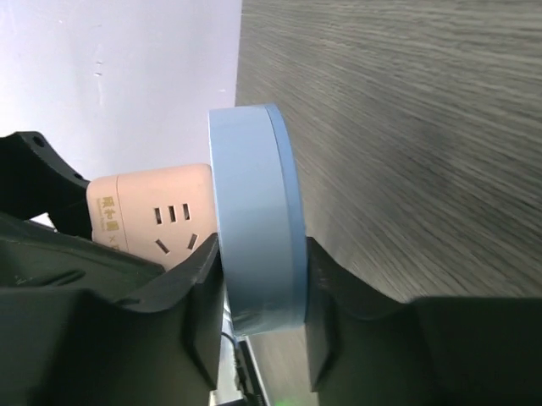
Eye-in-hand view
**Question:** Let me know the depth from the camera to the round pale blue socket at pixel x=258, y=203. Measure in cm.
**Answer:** 11.1 cm, roughly.

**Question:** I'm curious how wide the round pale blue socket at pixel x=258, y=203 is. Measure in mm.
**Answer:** Best guess: 28 mm.

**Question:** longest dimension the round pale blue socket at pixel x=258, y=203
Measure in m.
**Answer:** Around 0.087 m long.

